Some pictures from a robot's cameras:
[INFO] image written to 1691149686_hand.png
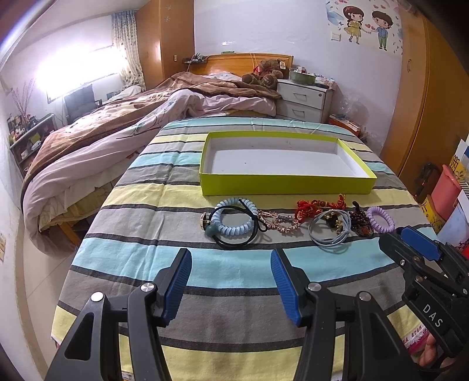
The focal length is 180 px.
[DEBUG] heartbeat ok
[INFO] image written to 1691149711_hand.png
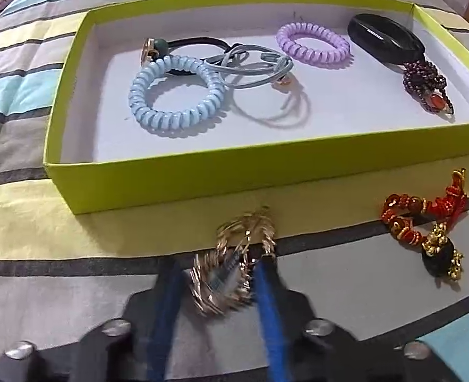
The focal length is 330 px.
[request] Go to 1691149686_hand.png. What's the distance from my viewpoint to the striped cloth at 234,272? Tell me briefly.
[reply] About 16.1 centimeters.
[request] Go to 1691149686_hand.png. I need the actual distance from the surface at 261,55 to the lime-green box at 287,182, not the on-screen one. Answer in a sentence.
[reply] That's roughly 191.7 centimeters.
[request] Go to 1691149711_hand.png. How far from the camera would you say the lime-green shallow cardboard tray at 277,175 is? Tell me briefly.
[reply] Roughly 14.2 centimeters.
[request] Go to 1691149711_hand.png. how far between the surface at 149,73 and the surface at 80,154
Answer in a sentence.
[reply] My estimate is 6.3 centimeters.
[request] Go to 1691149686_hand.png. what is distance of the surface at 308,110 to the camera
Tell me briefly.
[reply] 114.8 centimeters.
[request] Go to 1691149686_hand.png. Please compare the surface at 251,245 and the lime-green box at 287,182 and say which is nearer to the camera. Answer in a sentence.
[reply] The surface at 251,245 is nearer the lens.
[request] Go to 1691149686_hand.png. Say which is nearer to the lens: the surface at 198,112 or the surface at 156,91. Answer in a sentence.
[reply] The surface at 198,112 is closest.
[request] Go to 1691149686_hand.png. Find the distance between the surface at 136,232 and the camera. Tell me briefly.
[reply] Roughly 19.1 centimeters.
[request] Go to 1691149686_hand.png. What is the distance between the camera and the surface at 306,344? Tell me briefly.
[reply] Roughly 4.6 centimeters from the viewpoint.
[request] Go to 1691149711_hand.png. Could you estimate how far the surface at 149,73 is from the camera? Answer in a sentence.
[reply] The depth is 17.7 centimeters.
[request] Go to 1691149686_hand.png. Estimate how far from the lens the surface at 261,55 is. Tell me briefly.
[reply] Roughly 137.4 centimeters.
